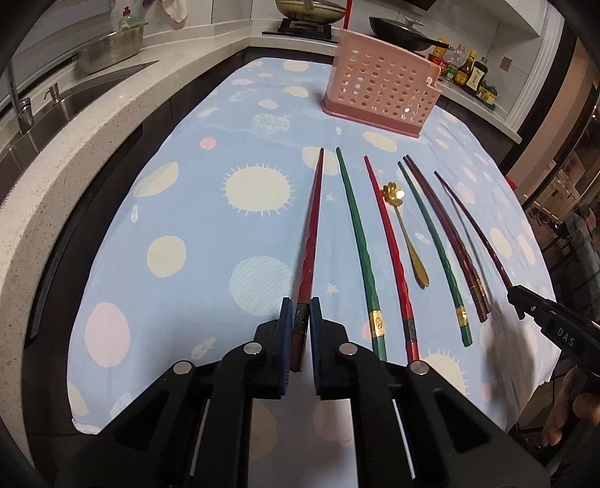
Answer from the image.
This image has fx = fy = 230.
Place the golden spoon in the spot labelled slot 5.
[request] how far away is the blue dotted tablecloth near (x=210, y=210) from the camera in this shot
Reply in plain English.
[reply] The blue dotted tablecloth near (x=210, y=210) sits about 185 millimetres away.
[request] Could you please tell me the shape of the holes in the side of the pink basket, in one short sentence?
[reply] The holes are small and round.
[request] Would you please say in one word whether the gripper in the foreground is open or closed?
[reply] Closed
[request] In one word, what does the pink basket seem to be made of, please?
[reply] Plastic
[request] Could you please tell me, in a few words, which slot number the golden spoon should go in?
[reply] Slot 5
